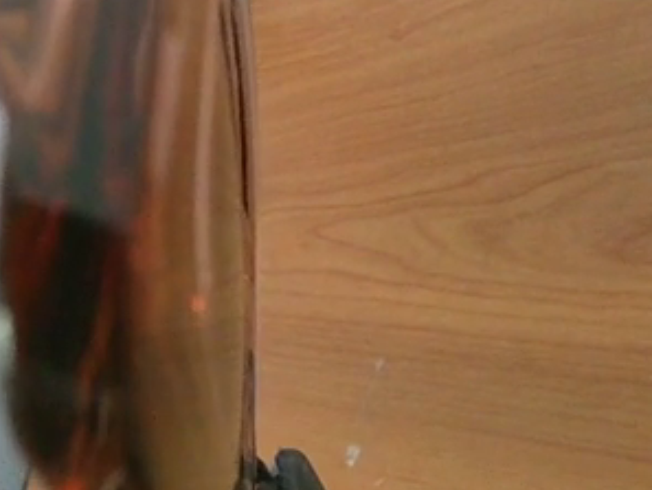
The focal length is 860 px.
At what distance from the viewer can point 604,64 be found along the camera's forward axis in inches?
12.02

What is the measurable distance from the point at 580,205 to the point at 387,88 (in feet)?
0.381

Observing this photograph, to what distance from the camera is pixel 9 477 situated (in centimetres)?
52.4

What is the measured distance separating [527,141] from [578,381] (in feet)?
0.295

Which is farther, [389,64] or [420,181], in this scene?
[389,64]

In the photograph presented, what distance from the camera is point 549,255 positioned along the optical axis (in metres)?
0.293

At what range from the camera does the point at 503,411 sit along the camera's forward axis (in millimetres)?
283

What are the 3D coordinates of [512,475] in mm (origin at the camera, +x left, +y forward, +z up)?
(-56, 274, -69)

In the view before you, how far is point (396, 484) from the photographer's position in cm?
30.0

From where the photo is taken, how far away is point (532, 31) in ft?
1.092

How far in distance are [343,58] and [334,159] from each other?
56 mm

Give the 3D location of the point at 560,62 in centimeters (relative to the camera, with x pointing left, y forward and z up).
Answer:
(-8.4, 31.9, 6.6)

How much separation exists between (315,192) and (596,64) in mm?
130

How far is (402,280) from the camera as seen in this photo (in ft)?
1.085

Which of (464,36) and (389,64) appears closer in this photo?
(464,36)

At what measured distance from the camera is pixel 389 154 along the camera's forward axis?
1.187 feet

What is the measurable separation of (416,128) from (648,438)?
154 millimetres

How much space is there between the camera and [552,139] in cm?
30.9

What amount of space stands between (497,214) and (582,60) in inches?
2.44

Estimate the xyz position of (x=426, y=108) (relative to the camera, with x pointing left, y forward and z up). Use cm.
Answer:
(-4.0, 35.6, 5.6)
